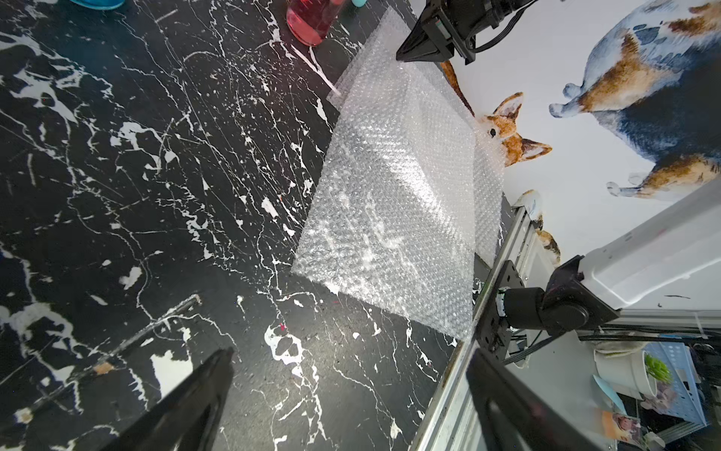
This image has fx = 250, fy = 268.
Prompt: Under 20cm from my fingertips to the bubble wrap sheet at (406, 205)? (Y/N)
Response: N

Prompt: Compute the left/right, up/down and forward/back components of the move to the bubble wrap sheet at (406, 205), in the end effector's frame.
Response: Move the gripper 8.0cm right, 6.1cm down and 27.7cm forward.

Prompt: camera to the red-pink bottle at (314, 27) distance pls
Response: Its depth is about 30.9cm.

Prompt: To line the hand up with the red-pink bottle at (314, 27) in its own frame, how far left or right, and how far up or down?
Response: In the tool frame, pointing the fingers straight at the red-pink bottle at (314, 27) calls for a shift of 4.6cm left and 14.6cm up.

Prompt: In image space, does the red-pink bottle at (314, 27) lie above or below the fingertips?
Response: In the picture, the red-pink bottle at (314, 27) is above the fingertips.

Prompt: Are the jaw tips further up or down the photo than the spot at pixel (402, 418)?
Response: The jaw tips are further up in the photo.

